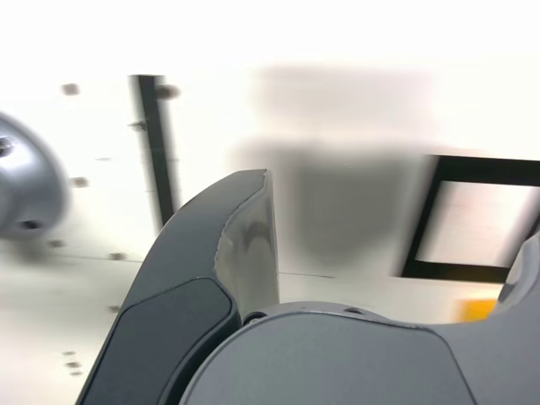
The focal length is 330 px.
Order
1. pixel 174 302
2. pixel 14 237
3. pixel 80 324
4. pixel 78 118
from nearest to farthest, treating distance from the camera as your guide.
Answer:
pixel 174 302 → pixel 78 118 → pixel 14 237 → pixel 80 324

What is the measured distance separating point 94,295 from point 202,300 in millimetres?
280

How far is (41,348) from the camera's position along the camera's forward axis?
34.8cm

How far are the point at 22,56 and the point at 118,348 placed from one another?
0.697 ft

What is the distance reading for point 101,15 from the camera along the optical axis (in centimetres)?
18.2

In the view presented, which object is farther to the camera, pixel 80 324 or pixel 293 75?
pixel 80 324

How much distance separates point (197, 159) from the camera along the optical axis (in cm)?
22.3

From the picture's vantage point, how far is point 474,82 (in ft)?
0.613

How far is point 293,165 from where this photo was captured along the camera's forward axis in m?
0.221

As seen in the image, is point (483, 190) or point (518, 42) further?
point (483, 190)

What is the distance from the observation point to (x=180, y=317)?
0.222 ft

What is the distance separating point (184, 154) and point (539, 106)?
0.219 meters

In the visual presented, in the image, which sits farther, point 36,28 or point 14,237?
point 14,237

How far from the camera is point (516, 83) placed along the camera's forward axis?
186 mm

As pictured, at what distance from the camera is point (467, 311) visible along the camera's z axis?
0.918 feet

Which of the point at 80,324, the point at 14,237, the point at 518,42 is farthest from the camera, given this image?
the point at 80,324

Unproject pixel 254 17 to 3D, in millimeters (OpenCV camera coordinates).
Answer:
(-7, -101, 178)

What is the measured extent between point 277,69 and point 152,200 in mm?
129

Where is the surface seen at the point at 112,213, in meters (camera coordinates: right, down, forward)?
(-0.119, 0.008, 0.252)

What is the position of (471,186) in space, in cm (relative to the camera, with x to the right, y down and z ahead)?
(13.7, -1.1, 22.0)

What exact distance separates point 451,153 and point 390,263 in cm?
9.6

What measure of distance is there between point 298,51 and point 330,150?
0.063 metres

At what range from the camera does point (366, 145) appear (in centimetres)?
21.0
